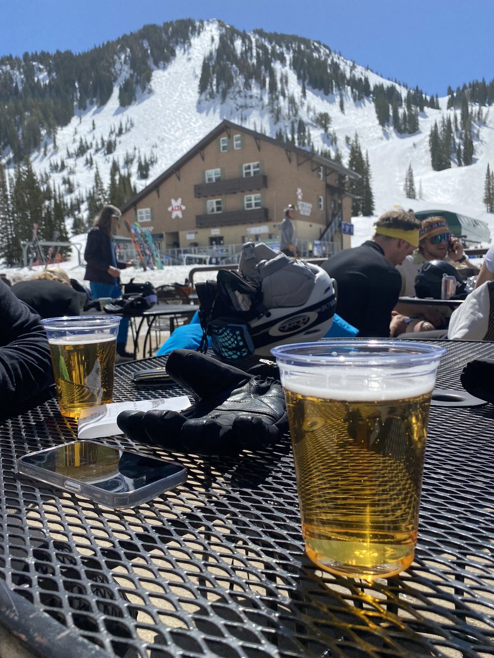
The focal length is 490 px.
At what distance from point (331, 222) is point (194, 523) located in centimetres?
3965

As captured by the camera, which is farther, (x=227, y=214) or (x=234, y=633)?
(x=227, y=214)

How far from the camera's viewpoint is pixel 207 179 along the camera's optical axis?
38938 millimetres

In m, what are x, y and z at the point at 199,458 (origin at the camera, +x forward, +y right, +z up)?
(0.88, -0.09, -0.23)

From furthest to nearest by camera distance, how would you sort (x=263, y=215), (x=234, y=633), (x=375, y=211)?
(x=375, y=211) → (x=263, y=215) → (x=234, y=633)

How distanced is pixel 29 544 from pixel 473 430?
87cm

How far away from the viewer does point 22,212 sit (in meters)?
56.9

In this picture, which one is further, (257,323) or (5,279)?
(5,279)

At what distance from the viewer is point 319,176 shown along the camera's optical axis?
3731 centimetres

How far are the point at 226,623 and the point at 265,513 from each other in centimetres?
23

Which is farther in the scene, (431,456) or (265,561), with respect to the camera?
(431,456)

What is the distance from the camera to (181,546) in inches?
23.0

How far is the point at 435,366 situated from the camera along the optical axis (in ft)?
1.93

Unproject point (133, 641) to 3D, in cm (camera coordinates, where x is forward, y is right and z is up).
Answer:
(42, -10, -26)

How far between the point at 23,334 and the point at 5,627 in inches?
48.9

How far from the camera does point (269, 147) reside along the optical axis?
3581 cm

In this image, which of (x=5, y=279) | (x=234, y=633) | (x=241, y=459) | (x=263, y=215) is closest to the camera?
(x=234, y=633)

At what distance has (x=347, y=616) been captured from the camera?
46 centimetres

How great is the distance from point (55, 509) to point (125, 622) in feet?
0.98

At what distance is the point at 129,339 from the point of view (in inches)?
342

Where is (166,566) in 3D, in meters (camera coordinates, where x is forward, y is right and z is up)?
(0.55, -0.09, -0.26)

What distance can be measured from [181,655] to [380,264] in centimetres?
328

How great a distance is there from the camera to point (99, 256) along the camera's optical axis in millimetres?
6234
